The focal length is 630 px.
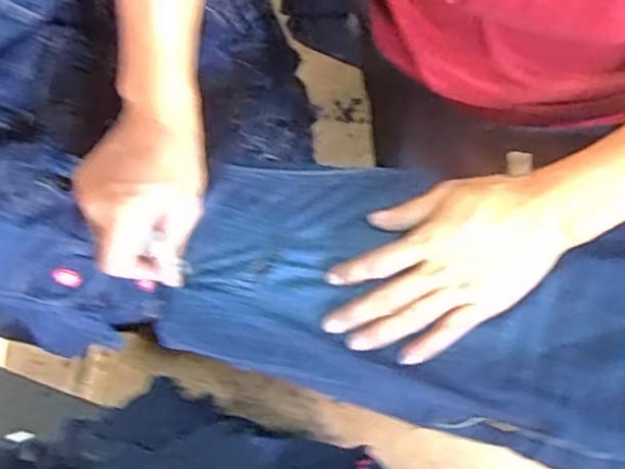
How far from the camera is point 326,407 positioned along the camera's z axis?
53.36 inches

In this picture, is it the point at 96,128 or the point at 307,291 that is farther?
the point at 96,128

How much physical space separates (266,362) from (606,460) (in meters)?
0.257

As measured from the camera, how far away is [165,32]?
1.559ft

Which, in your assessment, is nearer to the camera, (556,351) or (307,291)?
(556,351)

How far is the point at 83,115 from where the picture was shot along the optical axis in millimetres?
637

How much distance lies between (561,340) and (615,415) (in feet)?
0.208

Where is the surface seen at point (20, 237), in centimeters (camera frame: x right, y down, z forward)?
(-27.8, 0.5, 67.7)

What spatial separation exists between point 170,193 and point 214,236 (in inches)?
1.91

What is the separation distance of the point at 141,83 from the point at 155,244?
121mm

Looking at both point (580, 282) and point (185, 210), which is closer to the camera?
point (580, 282)

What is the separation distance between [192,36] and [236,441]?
2.512 ft

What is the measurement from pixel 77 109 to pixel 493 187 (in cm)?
40.3

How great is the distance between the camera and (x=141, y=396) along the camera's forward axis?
147.2cm

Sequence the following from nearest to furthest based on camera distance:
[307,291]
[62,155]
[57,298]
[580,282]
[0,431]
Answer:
[580,282] → [307,291] → [62,155] → [57,298] → [0,431]

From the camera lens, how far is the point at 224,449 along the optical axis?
107.6 centimetres

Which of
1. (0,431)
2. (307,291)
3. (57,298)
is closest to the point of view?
(307,291)

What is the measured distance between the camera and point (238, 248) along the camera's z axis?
0.519 m

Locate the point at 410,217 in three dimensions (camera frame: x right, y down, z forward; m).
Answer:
(0.076, -0.012, 0.473)

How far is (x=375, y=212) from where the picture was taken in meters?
0.492

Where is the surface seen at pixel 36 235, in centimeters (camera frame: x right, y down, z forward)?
(-26.7, 0.3, 68.3)

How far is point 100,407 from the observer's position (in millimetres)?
1526

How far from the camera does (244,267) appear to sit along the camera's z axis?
51.0 cm
